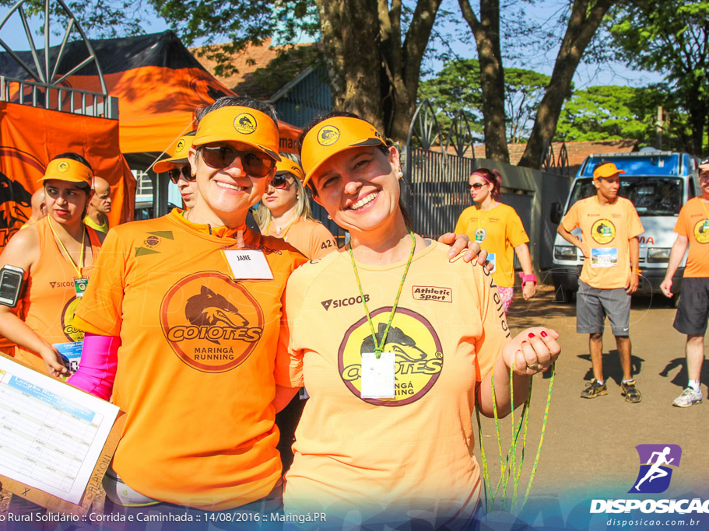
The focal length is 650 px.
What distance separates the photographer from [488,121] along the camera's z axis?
52.1 feet

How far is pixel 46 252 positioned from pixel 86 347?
164 cm

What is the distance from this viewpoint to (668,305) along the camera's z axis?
1210 centimetres

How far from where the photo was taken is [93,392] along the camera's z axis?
6.54 feet

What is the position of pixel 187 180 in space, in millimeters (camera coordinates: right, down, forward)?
(-760, -385, 2945)

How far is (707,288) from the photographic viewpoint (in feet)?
19.4

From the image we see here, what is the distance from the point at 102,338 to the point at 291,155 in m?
2.45

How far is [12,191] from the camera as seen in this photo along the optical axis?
5.50 meters

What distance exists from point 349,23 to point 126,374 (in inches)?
293

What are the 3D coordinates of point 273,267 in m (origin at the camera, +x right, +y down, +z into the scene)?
(-0.27, 0.01, 2.18)

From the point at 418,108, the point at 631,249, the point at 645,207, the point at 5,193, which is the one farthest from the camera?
the point at 645,207

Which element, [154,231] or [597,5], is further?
[597,5]

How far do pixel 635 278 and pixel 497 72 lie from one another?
1040 centimetres

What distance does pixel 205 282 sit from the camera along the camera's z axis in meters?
2.04

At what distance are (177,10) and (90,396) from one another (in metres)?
13.6

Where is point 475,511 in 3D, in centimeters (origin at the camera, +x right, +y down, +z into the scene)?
(34, 69, 183)

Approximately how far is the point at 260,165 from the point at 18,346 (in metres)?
1.87

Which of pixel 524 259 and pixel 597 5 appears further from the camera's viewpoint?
pixel 597 5

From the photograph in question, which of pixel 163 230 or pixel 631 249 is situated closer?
pixel 163 230

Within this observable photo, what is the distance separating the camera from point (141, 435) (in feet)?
6.33

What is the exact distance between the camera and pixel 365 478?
1.78m

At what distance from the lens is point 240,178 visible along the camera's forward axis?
2.13m

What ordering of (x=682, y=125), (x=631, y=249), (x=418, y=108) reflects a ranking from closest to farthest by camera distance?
(x=631, y=249) → (x=418, y=108) → (x=682, y=125)
